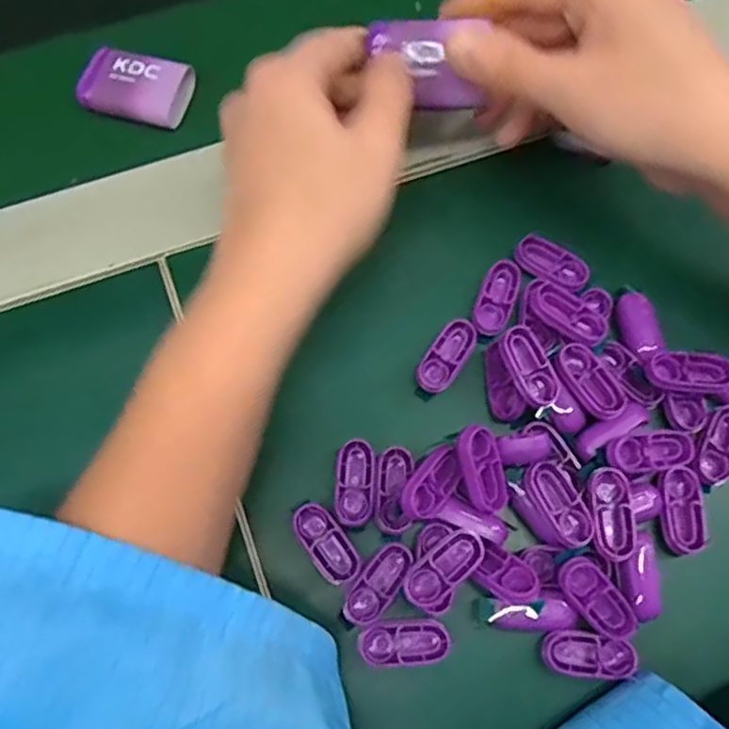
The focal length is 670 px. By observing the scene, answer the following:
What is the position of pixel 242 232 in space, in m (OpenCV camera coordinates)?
(-0.042, -0.046, 0.233)

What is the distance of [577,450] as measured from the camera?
0.273 m

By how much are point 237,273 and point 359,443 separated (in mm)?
87

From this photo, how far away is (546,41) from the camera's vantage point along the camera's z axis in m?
0.273

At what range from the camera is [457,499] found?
0.263 metres

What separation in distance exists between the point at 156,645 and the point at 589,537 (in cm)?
15.7

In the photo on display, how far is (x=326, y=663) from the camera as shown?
22.6cm

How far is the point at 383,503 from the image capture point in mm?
264

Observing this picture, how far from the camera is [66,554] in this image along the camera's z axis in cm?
19.0

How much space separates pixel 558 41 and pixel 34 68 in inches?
10.21

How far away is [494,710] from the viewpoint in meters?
0.261

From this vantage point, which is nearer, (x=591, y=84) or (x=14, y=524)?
(x=14, y=524)

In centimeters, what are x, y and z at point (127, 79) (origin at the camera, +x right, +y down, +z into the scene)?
(-11.6, -14.0, 32.9)

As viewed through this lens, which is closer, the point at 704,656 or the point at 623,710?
the point at 623,710

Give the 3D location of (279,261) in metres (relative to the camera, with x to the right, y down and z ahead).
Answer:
(-0.029, -0.035, 0.227)

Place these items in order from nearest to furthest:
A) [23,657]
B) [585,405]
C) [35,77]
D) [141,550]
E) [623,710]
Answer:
[23,657]
[141,550]
[623,710]
[585,405]
[35,77]

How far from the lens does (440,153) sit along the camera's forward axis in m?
0.323

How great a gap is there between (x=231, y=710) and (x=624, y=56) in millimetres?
247

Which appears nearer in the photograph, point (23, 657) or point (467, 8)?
point (23, 657)

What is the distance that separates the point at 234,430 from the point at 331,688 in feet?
0.305

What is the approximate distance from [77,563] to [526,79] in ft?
0.740

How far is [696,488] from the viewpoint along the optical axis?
0.268 meters

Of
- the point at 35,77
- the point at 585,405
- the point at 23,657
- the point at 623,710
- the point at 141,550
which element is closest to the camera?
the point at 23,657
